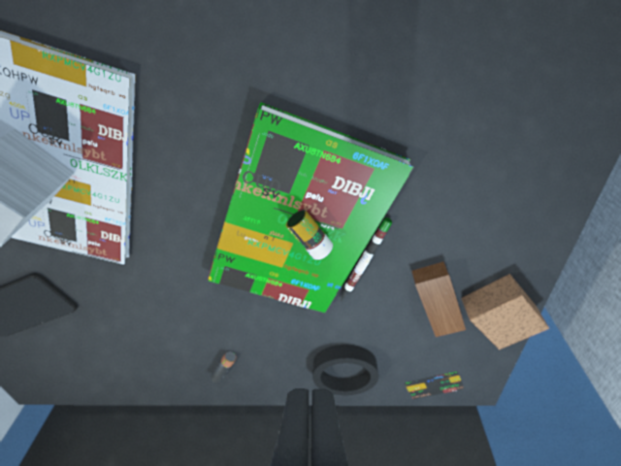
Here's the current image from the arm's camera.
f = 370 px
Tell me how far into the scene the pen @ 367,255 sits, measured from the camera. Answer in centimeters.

43.4 centimeters

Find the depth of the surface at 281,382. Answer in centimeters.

61.9 centimeters

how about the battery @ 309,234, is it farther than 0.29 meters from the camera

Yes

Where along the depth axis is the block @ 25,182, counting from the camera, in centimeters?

32.6 centimeters

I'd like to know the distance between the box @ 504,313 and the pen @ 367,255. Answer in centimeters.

18.1 centimeters

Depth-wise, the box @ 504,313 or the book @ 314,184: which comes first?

The book

